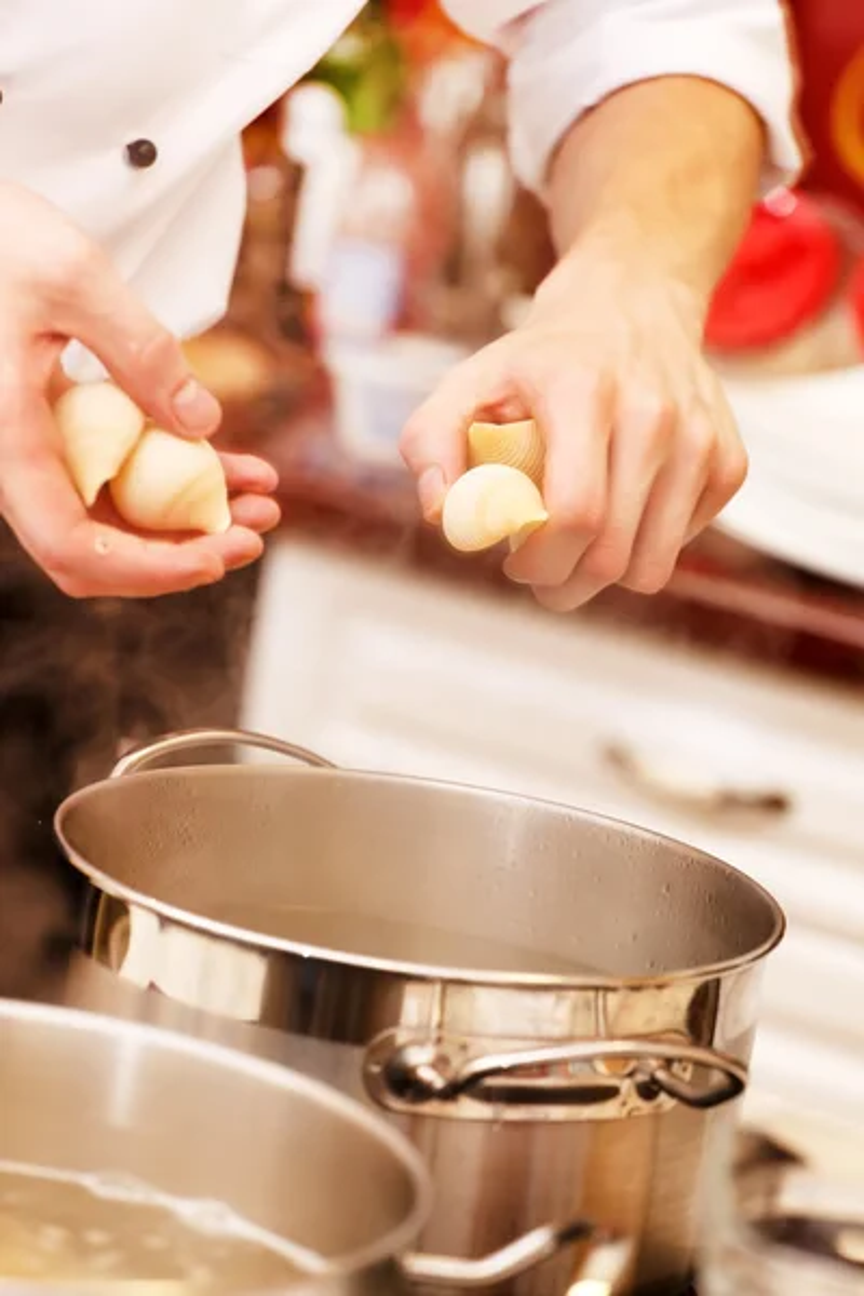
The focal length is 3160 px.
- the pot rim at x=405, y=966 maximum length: 24.0 cm
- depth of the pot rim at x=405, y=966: 103.3 cm
